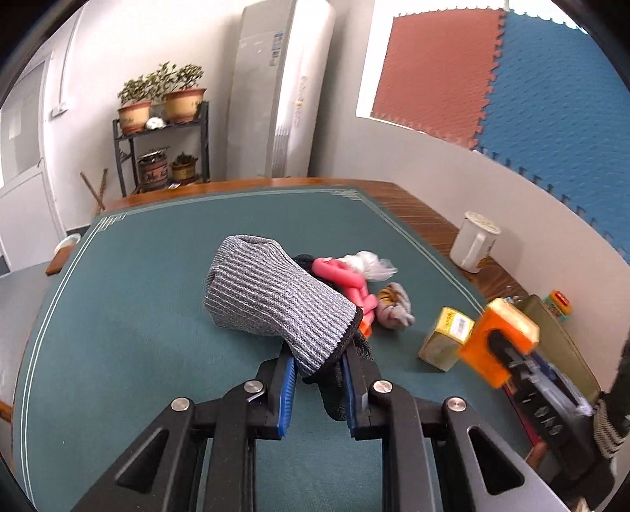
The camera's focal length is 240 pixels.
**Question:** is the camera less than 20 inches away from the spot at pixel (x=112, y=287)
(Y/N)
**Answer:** Y

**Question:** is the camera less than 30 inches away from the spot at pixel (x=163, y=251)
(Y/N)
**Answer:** Y

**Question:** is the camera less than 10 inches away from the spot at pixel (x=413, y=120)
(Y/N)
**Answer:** N

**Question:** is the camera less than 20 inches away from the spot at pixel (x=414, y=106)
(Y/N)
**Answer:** N

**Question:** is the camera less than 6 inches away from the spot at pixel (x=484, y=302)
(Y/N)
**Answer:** N

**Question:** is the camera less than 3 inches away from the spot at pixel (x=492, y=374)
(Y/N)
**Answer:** N

